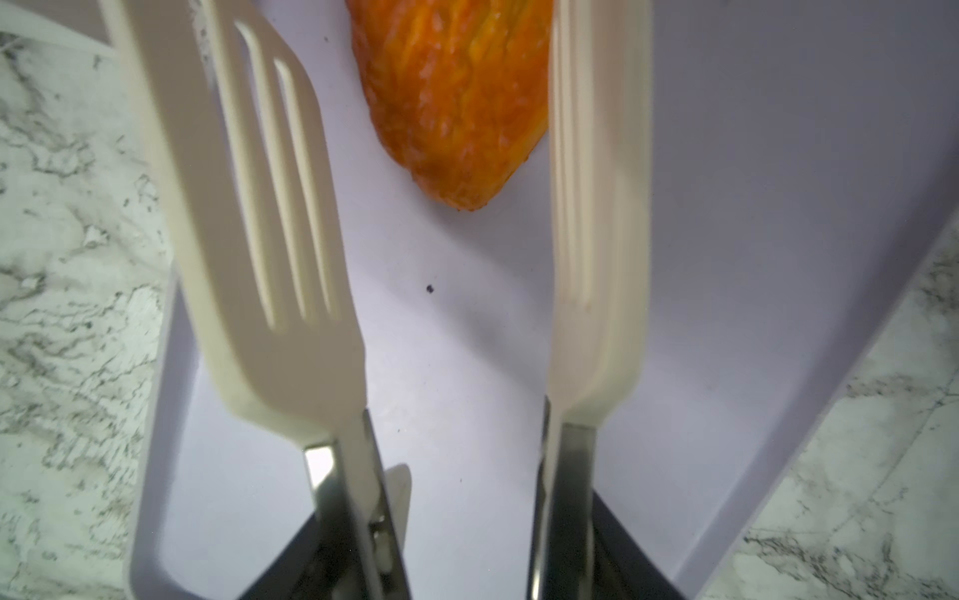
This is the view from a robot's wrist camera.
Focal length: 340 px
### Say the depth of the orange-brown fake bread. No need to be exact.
87 mm.

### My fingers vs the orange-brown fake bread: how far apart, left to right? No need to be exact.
2 mm left.

